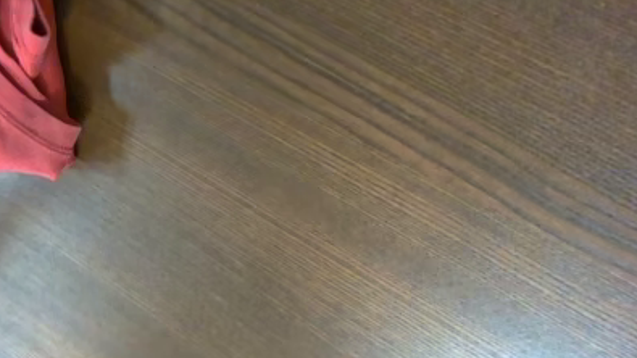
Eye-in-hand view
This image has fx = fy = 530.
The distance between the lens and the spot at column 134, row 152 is 33 centimeters.
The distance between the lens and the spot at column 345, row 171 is 30 centimeters.
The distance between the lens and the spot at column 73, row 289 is 35 centimeters.
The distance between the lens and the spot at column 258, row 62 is 30 centimeters.
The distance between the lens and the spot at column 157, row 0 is 31 centimeters.
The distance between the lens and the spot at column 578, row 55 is 27 centimeters.
